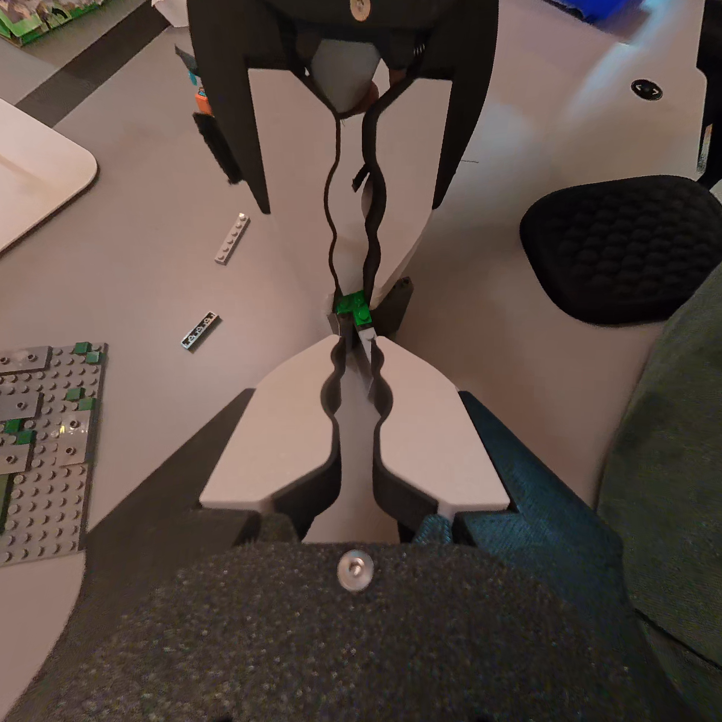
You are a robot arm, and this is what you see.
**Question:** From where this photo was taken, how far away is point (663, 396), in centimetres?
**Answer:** 17.1 centimetres

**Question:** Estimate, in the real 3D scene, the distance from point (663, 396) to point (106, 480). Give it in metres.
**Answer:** 0.332 metres

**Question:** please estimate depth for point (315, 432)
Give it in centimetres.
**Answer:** 7.9 centimetres

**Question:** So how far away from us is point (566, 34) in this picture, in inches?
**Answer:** 14.5 inches

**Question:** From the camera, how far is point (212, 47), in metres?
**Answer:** 0.086 metres

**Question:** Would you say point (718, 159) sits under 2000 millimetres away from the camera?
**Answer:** Yes

